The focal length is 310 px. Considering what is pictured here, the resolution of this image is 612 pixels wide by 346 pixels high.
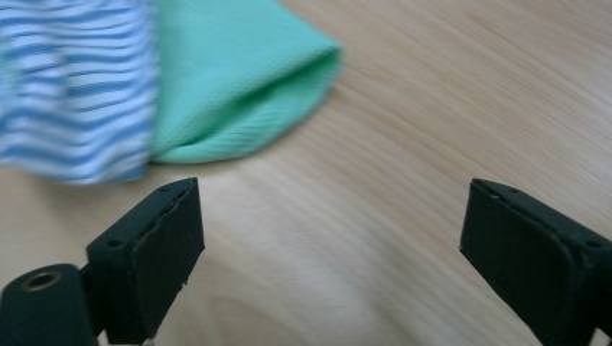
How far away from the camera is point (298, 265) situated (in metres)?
0.12

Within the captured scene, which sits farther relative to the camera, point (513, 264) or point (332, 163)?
point (332, 163)

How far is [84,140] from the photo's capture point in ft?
0.41

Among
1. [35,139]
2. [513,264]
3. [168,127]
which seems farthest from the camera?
[168,127]

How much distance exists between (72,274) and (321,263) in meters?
0.08

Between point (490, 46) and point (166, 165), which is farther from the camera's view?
point (490, 46)

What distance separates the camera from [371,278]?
0.12m

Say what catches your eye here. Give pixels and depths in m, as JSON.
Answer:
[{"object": "cloth", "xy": [165, 80], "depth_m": 0.145}]

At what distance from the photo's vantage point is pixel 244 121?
0.452 ft

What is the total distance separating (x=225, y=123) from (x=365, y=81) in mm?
79

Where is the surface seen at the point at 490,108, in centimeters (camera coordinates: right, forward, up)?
(9.8, 16.5, 3.4)

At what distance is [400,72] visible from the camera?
17.3 centimetres

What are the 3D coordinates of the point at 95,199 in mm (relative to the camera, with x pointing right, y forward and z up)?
(-86, 129, -11)

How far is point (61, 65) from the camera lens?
132 mm

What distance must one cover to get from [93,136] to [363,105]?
0.12 meters

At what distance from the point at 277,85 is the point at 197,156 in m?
0.05

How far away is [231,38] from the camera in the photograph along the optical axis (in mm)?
152

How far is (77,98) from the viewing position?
5.08 inches
